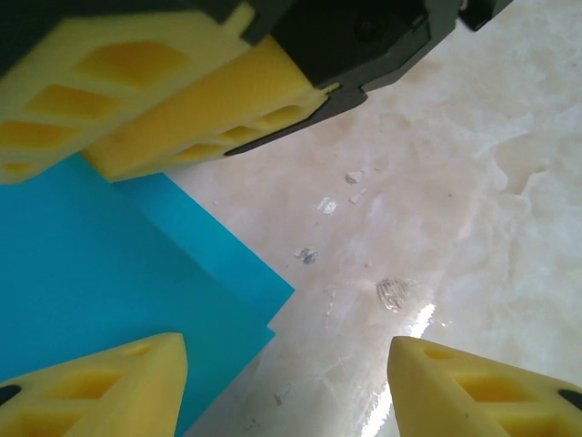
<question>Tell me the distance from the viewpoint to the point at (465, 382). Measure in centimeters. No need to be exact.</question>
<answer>7 centimeters</answer>
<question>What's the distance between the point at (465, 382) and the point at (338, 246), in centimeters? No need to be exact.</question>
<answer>9 centimeters</answer>
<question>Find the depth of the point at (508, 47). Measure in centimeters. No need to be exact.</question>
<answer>23 centimeters</answer>
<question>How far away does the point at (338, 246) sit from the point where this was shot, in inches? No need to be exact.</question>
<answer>6 inches</answer>
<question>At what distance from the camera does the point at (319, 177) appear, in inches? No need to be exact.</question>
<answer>7 inches</answer>
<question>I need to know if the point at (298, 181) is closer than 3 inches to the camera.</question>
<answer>no</answer>
